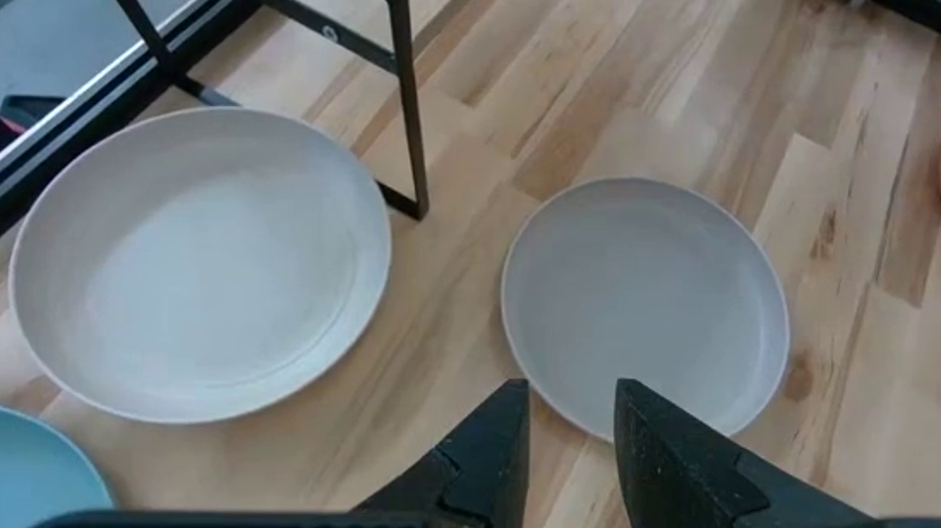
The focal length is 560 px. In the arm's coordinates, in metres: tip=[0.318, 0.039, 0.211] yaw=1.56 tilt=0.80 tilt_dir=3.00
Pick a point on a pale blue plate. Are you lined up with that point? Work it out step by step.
Pale blue plate: pixel (38, 480)
Where the gripper would land if it went straight down: (495, 511)
Gap right in the picture ≈ -0.232 m
Gap up in the picture ≈ 0.010 m
Picture right, in the arm's axes = (cos(yaw), sin(yaw)) = (cos(1.56), sin(1.56)) = (0.011, 1.000)
Picture up, in the arm's axes = (-sin(yaw), cos(yaw)) = (-1.000, 0.011)
Move = gap right × picture right + gap up × picture up = -0.232 × (0.011, 1.000) + 0.010 × (-1.000, 0.011) = (-0.013, -0.232) m
Goal = tip + move = (0.318, 0.039) + (-0.013, -0.232) = (0.305, -0.193) m
Distance to move = √((-0.013)² + (-0.232)²) = 0.232 m
Lined up (within 0.02 m)? 0.232 ≥ 0.02, so no
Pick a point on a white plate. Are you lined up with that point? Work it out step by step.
White plate: pixel (203, 259)
Where the gripper would land if it went straight down: (495, 511)
Gap right in the picture ≈ -0.185 m
Gap up in the picture ≈ 0.144 m
Picture right, in the arm's axes = (cos(yaw), sin(yaw)) = (cos(1.56), sin(1.56)) = (0.011, 1.000)
Picture up, in the arm's axes = (-sin(yaw), cos(yaw)) = (-1.000, 0.011)
Move = gap right × picture right + gap up × picture up = -0.185 × (0.011, 1.000) + 0.144 × (-1.000, 0.011) = (-0.146, -0.183) m
Goal = tip + move = (0.318, 0.039) + (-0.146, -0.183) = (0.172, -0.144) m
Distance to move = √((-0.146)² + (-0.183)²) = 0.234 m
Lined up (within 0.02 m)? 0.234 ≥ 0.02, so no
